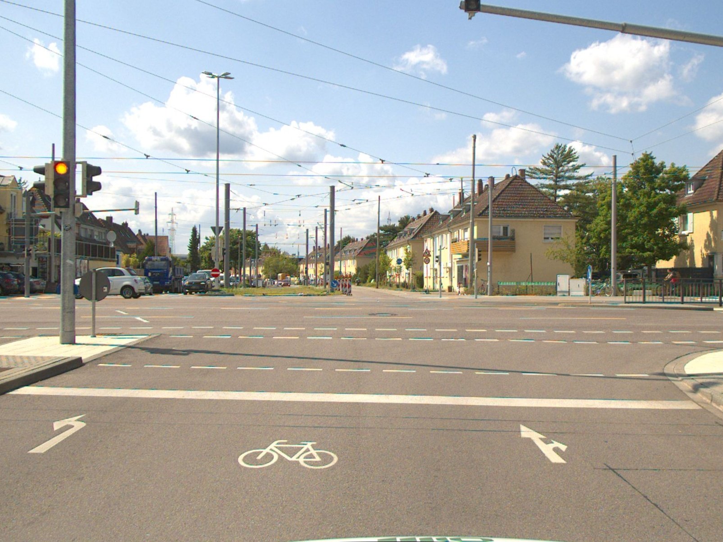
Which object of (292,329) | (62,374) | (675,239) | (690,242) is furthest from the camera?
(690,242)

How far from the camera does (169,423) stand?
7.07 m

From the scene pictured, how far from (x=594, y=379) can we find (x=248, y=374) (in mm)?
4948

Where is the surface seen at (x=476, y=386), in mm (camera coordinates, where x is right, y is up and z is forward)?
(1523, -1464, 9621)

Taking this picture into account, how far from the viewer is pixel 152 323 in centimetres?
1855

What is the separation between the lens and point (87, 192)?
44.3 ft

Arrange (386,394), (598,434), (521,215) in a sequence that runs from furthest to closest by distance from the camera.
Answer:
1. (521,215)
2. (386,394)
3. (598,434)

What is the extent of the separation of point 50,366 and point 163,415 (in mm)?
3291

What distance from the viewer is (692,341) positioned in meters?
15.1

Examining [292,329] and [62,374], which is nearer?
[62,374]

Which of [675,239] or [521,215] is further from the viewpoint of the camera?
[521,215]

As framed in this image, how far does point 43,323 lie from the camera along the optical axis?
726 inches

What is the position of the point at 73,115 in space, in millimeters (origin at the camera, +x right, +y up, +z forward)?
(-5212, 2691, 13496)

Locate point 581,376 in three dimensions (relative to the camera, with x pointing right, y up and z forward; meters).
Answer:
(3.22, -1.48, 10.56)

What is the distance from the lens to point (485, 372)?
35.7 feet

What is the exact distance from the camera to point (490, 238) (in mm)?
53030

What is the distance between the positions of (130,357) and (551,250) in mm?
42531

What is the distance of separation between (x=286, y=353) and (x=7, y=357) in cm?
429

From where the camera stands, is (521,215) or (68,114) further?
(521,215)

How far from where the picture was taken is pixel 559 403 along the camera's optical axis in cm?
854

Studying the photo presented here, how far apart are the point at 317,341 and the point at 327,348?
104 cm

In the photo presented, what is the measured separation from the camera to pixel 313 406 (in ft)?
26.5

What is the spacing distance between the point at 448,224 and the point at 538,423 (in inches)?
2609
